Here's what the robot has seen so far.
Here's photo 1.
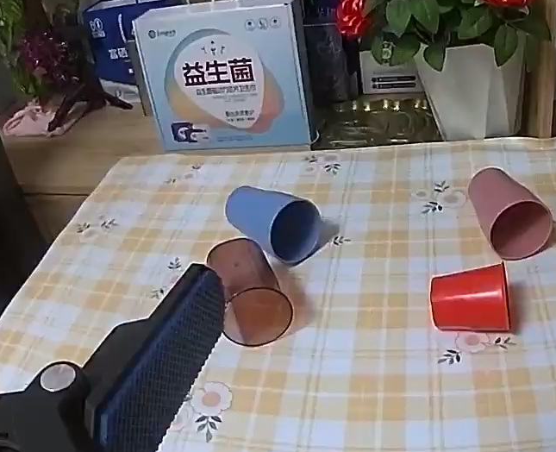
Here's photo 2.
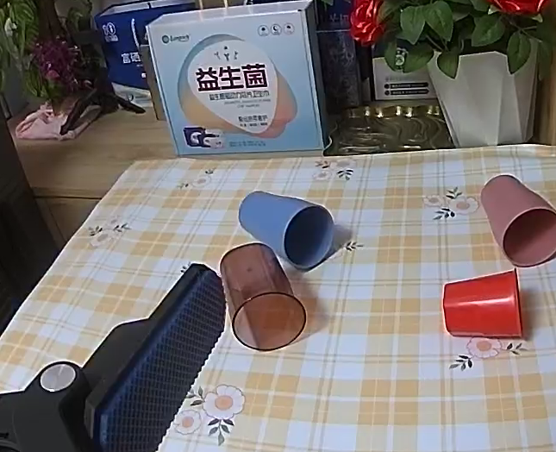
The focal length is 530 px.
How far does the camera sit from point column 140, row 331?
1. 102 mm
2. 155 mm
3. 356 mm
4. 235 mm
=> 1
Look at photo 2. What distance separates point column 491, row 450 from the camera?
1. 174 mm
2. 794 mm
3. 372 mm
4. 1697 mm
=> 3
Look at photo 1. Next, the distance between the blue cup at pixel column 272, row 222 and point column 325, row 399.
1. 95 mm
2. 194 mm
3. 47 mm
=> 2
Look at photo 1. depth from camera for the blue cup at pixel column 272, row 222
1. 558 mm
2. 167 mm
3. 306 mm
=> 1
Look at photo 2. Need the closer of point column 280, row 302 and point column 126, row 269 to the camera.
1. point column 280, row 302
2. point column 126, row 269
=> 1
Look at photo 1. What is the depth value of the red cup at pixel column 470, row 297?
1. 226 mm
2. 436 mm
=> 2
